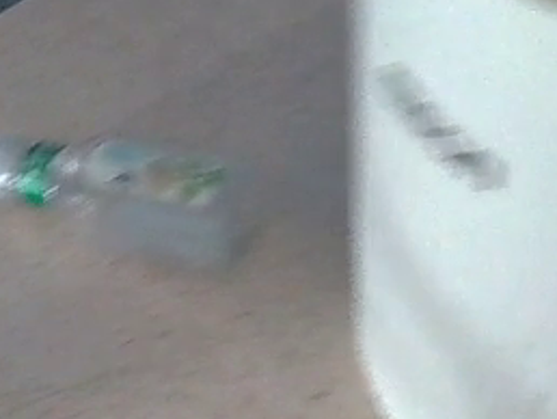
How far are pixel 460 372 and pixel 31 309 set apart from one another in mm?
259

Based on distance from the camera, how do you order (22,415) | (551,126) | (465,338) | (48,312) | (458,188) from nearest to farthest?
(551,126) < (458,188) < (465,338) < (22,415) < (48,312)

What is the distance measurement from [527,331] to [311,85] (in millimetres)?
338

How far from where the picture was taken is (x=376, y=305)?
1.249 ft

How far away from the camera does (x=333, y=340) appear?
1.526ft

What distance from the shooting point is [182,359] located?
0.458 meters

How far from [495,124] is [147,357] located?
0.940 feet

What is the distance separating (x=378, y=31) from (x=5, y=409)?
29.8cm

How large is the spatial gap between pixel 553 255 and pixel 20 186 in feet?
1.110

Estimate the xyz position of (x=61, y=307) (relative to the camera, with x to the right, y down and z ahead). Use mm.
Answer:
(-126, 57, 479)

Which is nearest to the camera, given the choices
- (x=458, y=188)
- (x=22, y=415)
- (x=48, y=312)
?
(x=458, y=188)

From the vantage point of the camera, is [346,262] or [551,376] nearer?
[551,376]

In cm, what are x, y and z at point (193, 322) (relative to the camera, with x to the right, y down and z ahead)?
(-4.8, 6.4, 47.2)

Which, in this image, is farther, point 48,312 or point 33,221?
point 33,221

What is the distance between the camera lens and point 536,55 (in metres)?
0.192

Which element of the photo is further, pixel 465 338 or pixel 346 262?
pixel 346 262

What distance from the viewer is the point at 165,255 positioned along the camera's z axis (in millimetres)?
482

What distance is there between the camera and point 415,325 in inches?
13.47

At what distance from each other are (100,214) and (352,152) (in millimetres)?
167

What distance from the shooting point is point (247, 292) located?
1.589 ft

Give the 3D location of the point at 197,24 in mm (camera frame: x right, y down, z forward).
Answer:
(-60, -133, 626)

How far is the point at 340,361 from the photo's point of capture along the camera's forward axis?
0.457m

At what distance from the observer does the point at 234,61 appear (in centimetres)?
60.1
